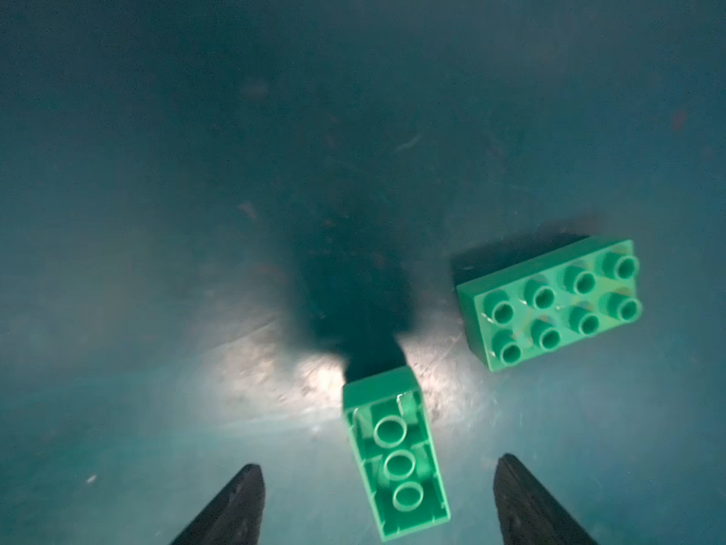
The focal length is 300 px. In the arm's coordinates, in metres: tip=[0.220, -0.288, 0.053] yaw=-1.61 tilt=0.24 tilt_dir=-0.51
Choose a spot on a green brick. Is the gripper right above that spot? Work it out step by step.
Green brick: at (565, 296)
Where the gripper would land: (364, 406)
Offset right in the image ≈ 0.078 m
Offset up in the image ≈ 0.040 m
Image right, in the arm's axes = (cos(yaw), sin(yaw)) = (cos(-1.61), sin(-1.61)) = (-0.039, -0.999)
Image up, in the arm's axes = (-sin(yaw), cos(yaw)) = (0.999, -0.039)
Move = offset right * image right + offset up * image up = 0.078 * (-0.039, -0.999) + 0.040 * (0.999, -0.039) = (0.037, -0.079) m
Goal = tip + move = (0.220, -0.288) + (0.037, -0.079) = (0.257, -0.367) m
Length of the move = sqrt(0.037^2 + (-0.079)^2) = 0.087 m
Lined up (within 0.02 m)? 0.087 >= 0.02, so no
